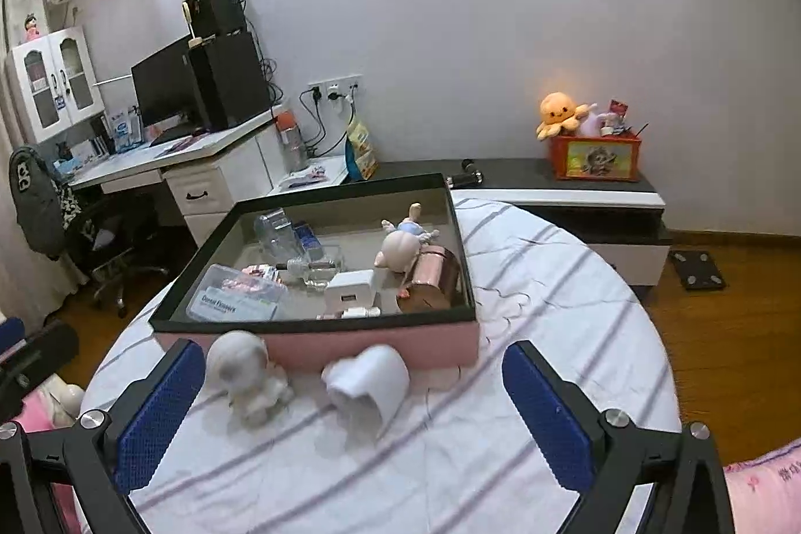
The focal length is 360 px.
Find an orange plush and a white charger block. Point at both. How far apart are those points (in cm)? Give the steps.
Orange plush: pixel (561, 113), depth ≈ 98.7 cm
White charger block: pixel (350, 288), depth ≈ 29.7 cm
Difference across the image ≈ 84.8 cm
Depth difference = 98.7 - 29.7 = 69.0 cm
Distance = √(difference across the image² + depth difference²) = √(84.8² + 69.0²) = 109.3 cm
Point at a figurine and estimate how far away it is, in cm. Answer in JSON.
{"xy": [257, 385], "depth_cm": 23.9}
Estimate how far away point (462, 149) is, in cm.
136.3
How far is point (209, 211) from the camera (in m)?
1.276
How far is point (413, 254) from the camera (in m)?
0.338
